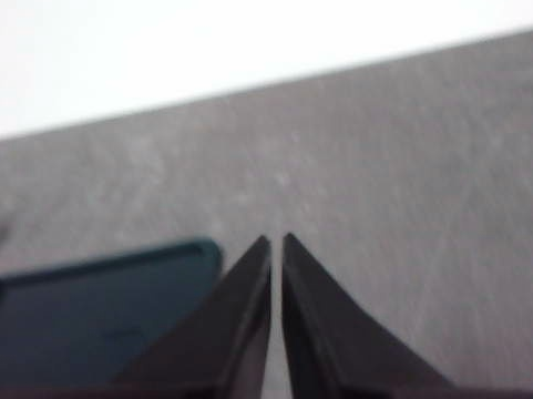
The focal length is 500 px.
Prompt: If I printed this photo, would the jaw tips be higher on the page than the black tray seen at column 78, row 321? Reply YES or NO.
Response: YES.

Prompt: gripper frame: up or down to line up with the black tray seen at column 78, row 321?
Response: down

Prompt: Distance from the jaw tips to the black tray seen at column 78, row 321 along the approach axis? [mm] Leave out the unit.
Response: 201

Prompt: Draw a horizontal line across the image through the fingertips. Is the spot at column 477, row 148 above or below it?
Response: Above.

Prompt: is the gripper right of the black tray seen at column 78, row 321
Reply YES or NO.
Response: YES.

